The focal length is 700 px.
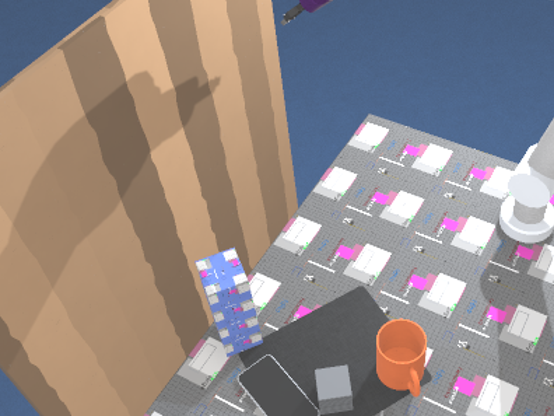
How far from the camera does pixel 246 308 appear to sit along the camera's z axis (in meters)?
1.218

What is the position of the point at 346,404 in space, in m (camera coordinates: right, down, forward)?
(0.117, 0.330, 1.190)

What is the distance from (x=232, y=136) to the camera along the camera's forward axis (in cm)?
169.0

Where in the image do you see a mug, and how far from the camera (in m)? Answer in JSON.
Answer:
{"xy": [400, 348], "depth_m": 1.270}

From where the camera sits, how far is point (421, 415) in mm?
1189

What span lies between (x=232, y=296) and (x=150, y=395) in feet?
2.397

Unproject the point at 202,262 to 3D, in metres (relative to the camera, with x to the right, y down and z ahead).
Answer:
(-0.123, 0.091, 1.197)

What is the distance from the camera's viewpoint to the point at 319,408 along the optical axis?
1192 millimetres

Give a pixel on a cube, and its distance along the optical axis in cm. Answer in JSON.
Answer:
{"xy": [333, 390], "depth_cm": 117.7}

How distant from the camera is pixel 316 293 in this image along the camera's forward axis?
4.503 feet

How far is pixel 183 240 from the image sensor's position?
166.7cm

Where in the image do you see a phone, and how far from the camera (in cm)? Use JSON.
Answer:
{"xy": [279, 398], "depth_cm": 123.2}

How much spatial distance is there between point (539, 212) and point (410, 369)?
0.440 meters

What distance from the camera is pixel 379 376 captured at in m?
1.231

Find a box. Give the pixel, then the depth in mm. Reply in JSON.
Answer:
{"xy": [230, 301], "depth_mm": 1186}

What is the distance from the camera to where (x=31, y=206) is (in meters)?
1.216
